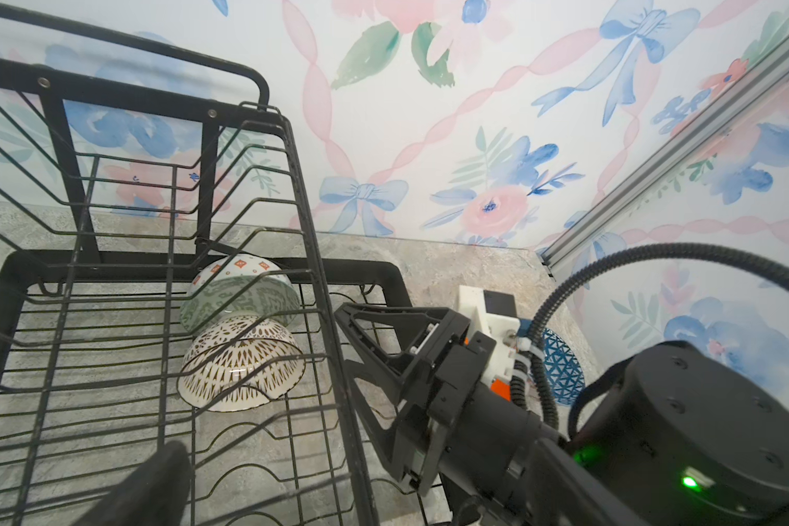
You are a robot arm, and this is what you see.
Input: gripper has to go right for the grey-green patterned bowl at [271, 296]? Write 1 for yes and 0 for no.
Output: 0
Input: The brown-latticed white ceramic bowl at [223, 368] is to the right of the end effector, true? Write 1 for yes and 0 for no.
Output: 0
Input: Would the gripper still be short of the brown-latticed white ceramic bowl at [223, 368] after advancing 41 centimetres in the direction it points? Write 1 for yes and 0 for no.
Output: 0
